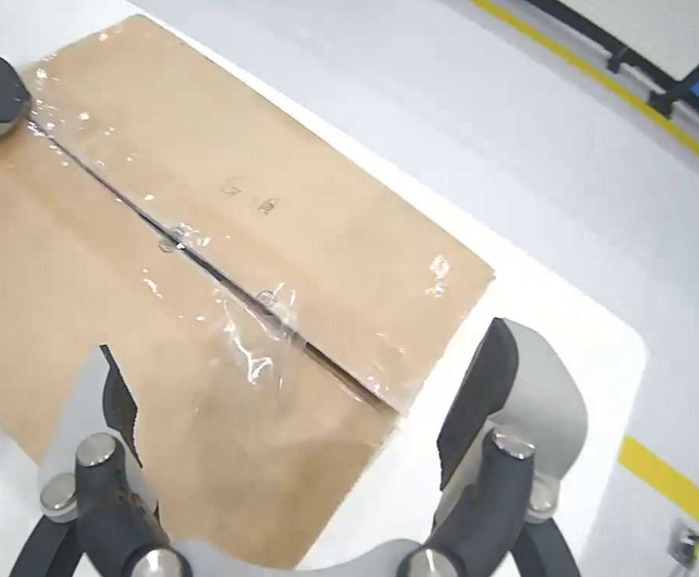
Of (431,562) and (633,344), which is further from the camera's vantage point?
(633,344)

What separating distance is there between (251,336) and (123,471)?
0.117m

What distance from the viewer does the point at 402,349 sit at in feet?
0.659

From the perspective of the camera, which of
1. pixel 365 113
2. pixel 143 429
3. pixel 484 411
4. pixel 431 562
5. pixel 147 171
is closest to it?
pixel 431 562

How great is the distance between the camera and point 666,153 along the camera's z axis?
1772 millimetres

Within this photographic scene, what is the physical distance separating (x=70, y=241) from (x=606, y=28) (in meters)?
2.377

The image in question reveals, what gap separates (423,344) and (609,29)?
2.294 meters

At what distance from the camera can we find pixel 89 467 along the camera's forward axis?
0.066 m

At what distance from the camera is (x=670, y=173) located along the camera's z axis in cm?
171.9

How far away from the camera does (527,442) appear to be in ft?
0.244

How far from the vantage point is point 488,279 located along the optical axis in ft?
0.772

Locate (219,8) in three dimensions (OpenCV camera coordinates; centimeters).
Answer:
(-51.4, -110.3, 145.1)

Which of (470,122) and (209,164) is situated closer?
(209,164)

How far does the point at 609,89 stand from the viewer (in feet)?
6.086

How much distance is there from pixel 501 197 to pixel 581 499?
1195mm

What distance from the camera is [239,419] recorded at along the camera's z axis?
167 millimetres

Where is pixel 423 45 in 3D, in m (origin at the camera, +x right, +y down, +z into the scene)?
(0.314, -1.023, 1.645)

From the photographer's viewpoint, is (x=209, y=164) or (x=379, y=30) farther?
(x=379, y=30)

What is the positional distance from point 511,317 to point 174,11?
5.571 feet

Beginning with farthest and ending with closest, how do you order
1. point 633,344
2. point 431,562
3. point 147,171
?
1. point 633,344
2. point 147,171
3. point 431,562

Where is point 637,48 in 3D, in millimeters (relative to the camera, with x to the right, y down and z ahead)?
(1323, -1101, 1769)

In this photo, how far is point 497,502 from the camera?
2.56 inches

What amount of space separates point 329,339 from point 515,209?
136.7cm
